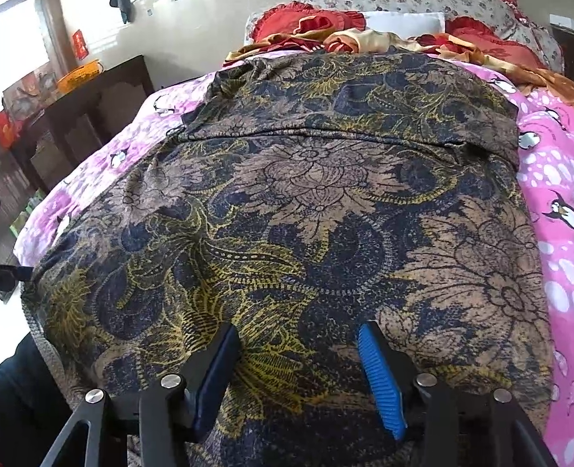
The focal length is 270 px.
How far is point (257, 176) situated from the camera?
0.222 meters

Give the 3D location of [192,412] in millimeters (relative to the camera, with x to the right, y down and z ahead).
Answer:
(-26, 47, 59)

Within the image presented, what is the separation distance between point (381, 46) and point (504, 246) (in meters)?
0.463

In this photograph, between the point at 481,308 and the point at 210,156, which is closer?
the point at 481,308

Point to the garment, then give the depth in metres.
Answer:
[298, 208], 0.186 metres

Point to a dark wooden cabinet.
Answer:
[91, 107]

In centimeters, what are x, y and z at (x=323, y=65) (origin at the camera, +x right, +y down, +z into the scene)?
(5.1, -25.6, 35.6)

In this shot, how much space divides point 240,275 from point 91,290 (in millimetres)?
137

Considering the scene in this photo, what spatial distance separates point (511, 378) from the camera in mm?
71

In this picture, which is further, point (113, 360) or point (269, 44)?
point (269, 44)

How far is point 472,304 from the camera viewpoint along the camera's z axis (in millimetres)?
104

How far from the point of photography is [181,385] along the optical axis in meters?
0.067

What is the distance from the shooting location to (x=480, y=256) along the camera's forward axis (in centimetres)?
12.3

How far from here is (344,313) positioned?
0.410 ft

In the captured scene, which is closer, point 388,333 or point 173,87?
point 388,333

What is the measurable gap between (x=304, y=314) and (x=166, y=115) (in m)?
0.466

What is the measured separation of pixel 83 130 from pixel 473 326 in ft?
6.277

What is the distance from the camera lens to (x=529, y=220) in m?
0.133

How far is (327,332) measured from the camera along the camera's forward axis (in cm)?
11.8
